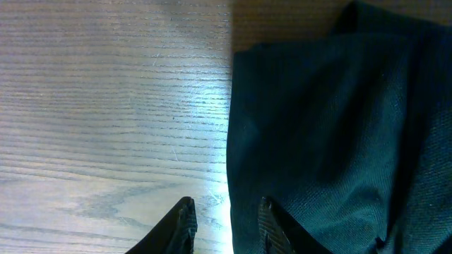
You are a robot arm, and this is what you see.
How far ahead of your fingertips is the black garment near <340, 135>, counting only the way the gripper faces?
about 2.2 cm
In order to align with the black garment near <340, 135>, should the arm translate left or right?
right
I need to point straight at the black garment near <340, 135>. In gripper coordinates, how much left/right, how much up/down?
5.2 cm to the right; 2.3 cm up
